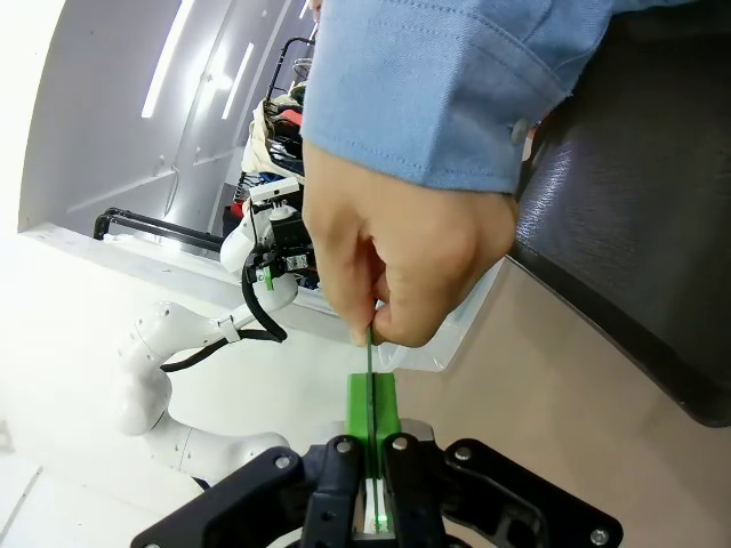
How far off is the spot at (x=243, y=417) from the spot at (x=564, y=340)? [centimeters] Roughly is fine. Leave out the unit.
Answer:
184
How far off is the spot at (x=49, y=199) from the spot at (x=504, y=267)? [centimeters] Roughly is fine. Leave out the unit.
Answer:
236
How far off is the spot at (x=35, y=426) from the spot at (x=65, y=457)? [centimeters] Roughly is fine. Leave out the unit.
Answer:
30
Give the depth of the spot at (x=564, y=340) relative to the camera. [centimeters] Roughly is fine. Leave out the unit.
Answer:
40
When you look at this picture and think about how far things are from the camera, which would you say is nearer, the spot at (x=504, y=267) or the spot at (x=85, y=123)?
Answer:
spot at (x=504, y=267)
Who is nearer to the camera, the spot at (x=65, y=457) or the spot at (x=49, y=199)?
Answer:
spot at (x=49, y=199)
